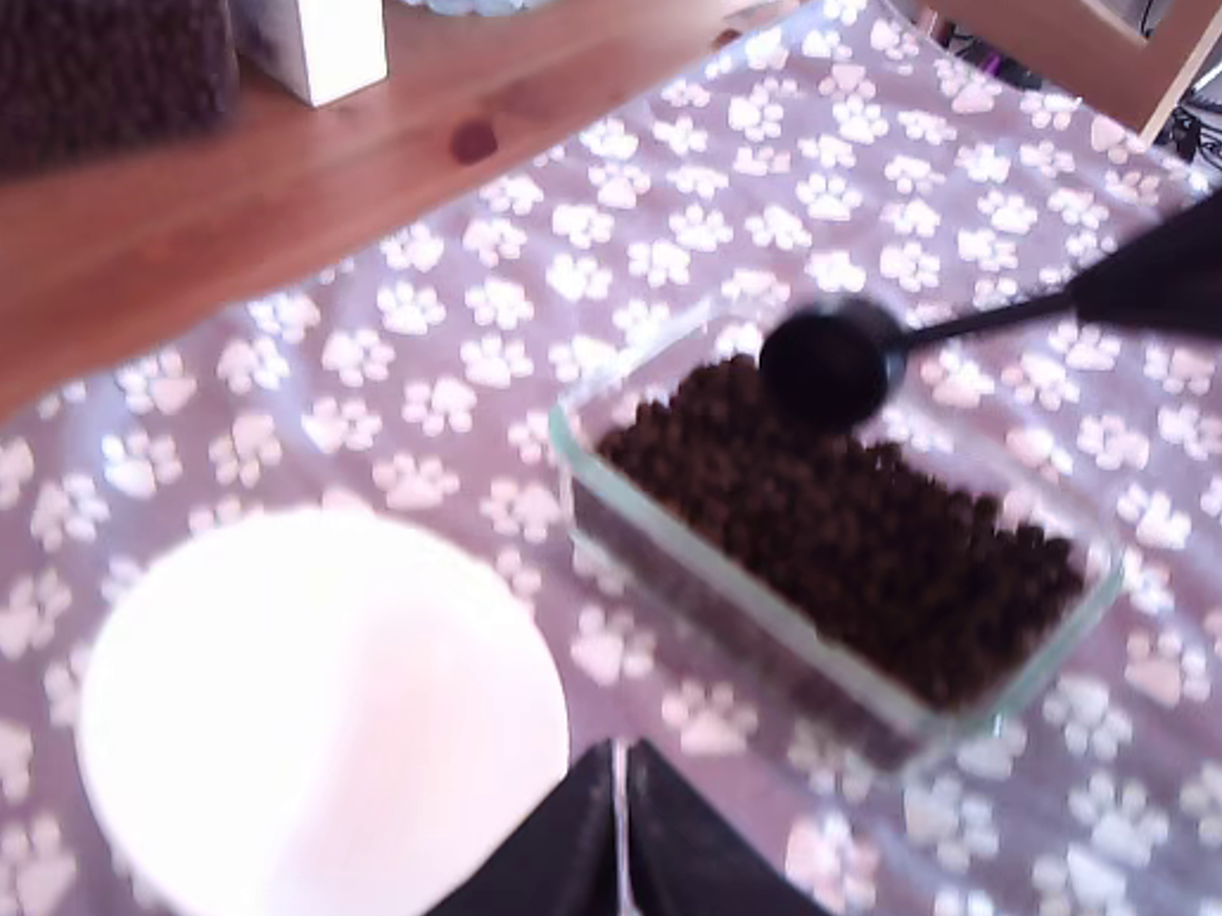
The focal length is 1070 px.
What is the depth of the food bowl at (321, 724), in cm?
30.1
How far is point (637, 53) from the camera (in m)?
0.657
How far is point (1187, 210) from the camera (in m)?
0.271
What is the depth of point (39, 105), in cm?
51.3
